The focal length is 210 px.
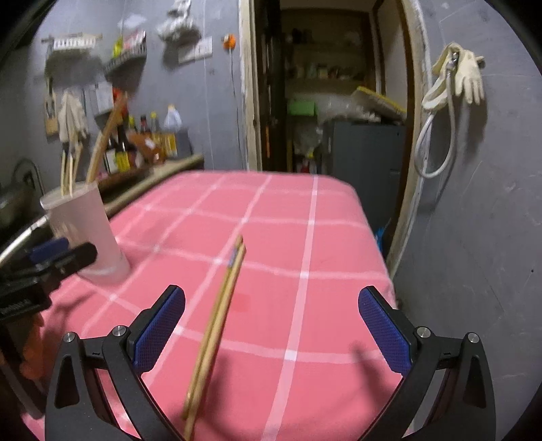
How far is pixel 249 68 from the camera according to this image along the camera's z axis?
661 millimetres

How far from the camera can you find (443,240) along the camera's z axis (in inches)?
24.69

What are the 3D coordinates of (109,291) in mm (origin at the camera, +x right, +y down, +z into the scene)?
(-207, 84, 202)

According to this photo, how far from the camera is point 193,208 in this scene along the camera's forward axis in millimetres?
370

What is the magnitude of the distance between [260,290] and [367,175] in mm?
1133

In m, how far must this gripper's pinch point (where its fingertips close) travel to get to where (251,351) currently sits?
0.072

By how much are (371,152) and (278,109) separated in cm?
76.6

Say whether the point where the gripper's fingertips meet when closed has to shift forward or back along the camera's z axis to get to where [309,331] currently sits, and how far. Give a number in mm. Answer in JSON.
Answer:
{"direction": "forward", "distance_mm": 37}

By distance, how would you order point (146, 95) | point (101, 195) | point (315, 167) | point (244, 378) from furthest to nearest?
1. point (315, 167)
2. point (146, 95)
3. point (101, 195)
4. point (244, 378)

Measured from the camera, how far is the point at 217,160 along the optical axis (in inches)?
34.62

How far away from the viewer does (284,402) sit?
0.357 ft

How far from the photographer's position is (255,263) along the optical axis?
0.250 metres

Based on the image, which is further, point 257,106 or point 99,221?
point 257,106

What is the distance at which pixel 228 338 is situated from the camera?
16.2 centimetres

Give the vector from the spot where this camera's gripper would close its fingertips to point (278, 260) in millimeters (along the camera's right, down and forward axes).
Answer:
(11, 4, 125)

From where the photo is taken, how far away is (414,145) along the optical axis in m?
0.671

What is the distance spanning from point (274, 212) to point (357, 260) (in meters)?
0.162

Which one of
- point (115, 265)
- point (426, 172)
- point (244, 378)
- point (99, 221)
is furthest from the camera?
point (426, 172)

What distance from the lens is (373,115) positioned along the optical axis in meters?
1.006

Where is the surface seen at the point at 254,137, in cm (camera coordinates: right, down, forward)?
(-6.1, -37.1, 81.0)

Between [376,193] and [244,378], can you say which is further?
[376,193]

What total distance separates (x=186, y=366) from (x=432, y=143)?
38.53 inches

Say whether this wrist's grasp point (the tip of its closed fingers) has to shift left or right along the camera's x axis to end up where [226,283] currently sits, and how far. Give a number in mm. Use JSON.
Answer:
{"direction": "left", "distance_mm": 47}

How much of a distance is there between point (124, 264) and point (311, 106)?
192.3 cm

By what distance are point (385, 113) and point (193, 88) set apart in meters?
1.049

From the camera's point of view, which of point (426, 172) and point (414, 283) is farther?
point (414, 283)

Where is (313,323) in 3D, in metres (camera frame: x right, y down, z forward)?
(0.041, 0.088, 0.173)
